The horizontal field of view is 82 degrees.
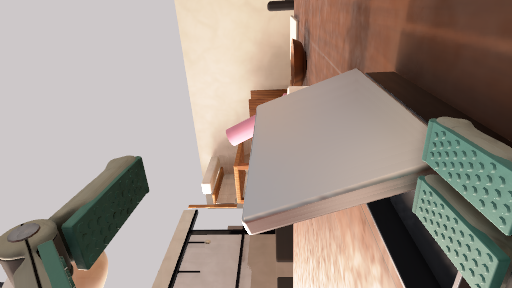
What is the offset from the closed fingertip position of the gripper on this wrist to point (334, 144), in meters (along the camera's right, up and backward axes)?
(0.039, 0.011, -0.052)

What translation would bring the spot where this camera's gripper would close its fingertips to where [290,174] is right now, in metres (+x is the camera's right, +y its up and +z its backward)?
(0.010, -0.006, -0.043)

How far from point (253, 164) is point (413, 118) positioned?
103 millimetres

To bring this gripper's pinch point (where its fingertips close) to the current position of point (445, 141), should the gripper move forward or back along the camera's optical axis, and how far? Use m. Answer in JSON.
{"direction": "back", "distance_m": 0.023}

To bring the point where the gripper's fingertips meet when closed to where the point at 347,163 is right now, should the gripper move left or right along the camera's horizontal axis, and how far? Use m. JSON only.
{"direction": "right", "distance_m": 0.040}

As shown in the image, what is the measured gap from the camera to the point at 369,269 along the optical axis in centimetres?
40.5

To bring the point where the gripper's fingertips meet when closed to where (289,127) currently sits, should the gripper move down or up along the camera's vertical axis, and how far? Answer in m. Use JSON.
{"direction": "up", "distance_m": 0.025}

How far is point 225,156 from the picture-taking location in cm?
708.4

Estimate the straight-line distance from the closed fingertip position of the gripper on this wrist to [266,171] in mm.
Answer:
57

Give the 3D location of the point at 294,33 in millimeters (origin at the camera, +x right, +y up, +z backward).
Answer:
(192, 551, -1458)

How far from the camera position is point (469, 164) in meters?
0.093

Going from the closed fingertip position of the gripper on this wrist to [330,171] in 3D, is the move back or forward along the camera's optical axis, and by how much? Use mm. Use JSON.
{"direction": "forward", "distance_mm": 29}

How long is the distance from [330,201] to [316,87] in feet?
0.554

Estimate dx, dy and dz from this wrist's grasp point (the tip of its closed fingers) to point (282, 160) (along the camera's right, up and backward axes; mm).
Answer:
(7, 1, -61)

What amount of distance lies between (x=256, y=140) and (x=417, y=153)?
12.1cm

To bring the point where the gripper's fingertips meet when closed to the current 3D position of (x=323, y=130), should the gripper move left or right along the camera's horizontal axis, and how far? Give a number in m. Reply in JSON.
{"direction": "right", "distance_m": 0.037}

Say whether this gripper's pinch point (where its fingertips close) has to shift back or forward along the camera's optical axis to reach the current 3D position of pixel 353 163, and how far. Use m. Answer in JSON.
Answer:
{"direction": "forward", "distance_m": 0.027}

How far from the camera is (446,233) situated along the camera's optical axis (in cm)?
10.8

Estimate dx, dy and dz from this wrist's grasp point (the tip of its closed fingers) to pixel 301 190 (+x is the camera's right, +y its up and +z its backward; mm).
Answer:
(14, -13, -25)

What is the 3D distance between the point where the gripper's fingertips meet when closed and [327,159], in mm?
52
